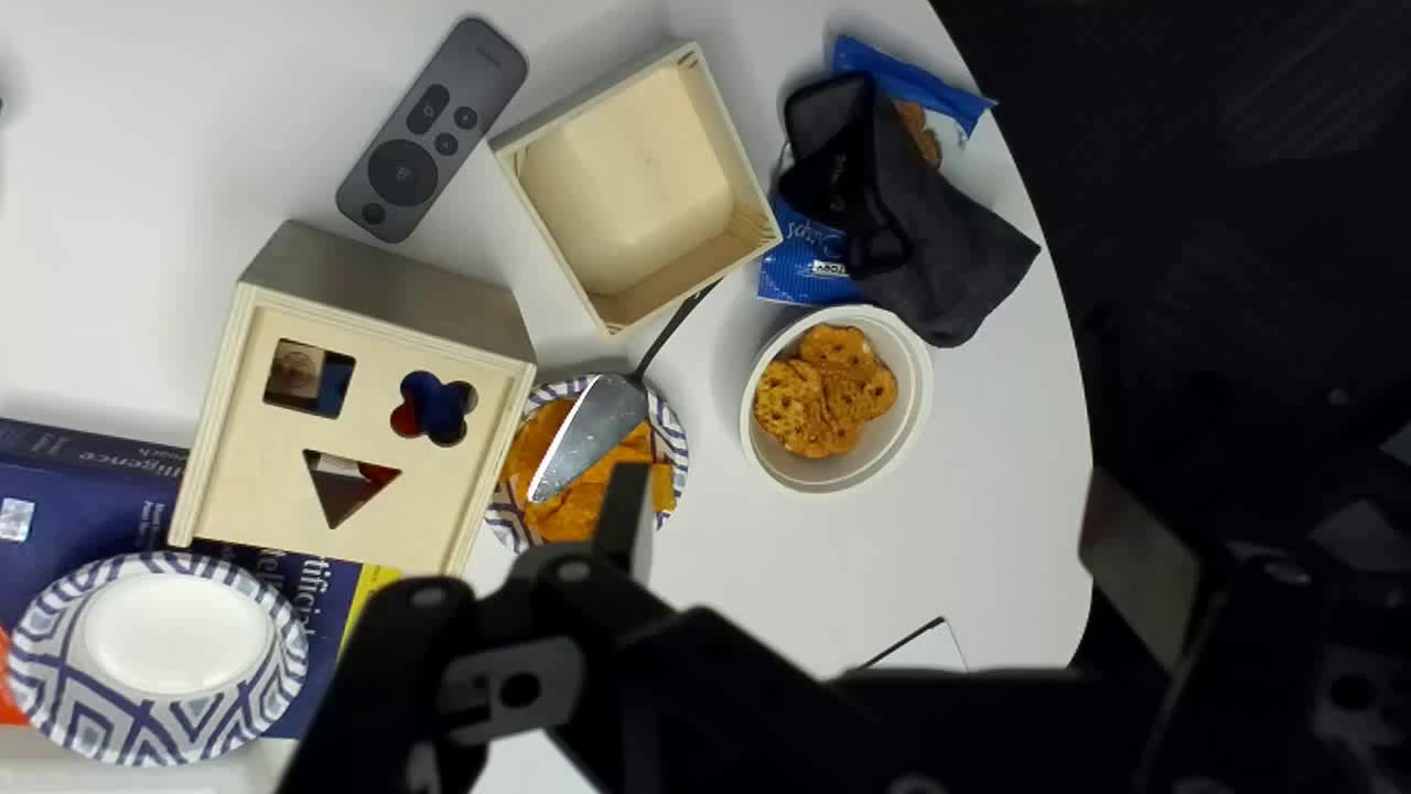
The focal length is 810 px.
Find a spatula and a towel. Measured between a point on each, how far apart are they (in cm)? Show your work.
Spatula: pixel (590, 441), depth ~ 56.3 cm
Towel: pixel (948, 236), depth ~ 54.4 cm
Offset across the image ~ 28.1 cm
Depth offset = 56.3 - 54.4 = 1.9 cm
Total distance = sqrt(offset across the image**2 + depth offset**2) = sqrt(28.1**2 + 1.9**2) = 28.2 cm
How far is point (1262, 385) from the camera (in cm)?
184.4
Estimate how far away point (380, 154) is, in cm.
47.7
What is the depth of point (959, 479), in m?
0.721
